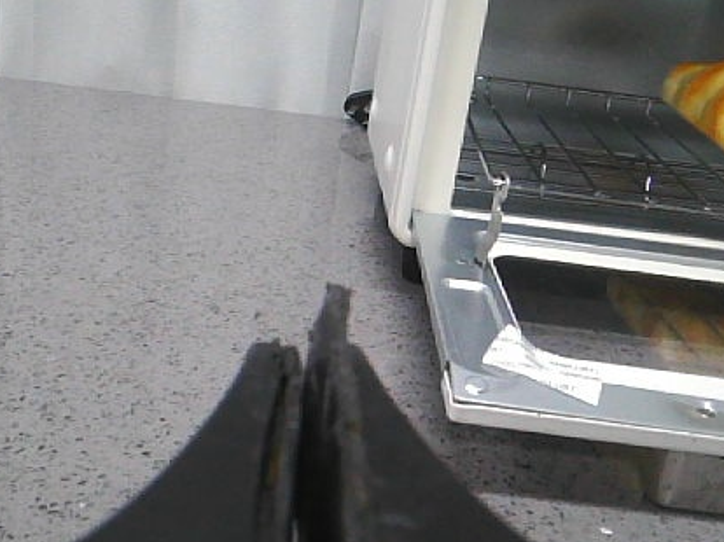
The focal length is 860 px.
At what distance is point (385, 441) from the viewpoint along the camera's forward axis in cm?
9.2

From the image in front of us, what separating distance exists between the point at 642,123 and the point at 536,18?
113mm

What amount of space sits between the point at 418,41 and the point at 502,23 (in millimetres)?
241

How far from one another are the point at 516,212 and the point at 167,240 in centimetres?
18.0

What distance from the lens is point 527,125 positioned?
2.039ft

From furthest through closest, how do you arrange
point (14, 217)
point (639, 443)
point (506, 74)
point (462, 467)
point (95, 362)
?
point (506, 74) → point (14, 217) → point (95, 362) → point (462, 467) → point (639, 443)

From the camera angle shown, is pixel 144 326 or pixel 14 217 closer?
pixel 144 326

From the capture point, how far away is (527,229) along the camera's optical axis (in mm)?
407

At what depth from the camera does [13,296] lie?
361mm

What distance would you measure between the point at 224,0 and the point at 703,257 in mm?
479

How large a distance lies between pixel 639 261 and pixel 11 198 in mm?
331

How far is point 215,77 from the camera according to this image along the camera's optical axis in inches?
29.71

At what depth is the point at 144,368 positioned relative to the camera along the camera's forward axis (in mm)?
322

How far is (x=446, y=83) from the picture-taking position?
0.384 metres

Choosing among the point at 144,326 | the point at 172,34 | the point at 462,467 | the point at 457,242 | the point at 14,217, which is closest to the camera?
the point at 462,467

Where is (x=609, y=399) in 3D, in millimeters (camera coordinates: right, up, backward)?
(78, -40, -281)

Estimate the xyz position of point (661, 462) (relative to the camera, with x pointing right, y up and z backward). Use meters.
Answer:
(0.095, -0.061, -0.286)

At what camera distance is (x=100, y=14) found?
2.360 ft

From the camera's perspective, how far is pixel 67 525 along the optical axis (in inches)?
9.48

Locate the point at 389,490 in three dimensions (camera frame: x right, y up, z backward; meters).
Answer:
(0.002, -0.020, -0.081)

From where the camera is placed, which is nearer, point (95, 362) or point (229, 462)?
point (229, 462)

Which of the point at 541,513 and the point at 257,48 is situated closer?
the point at 541,513

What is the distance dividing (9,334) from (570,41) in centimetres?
44.5
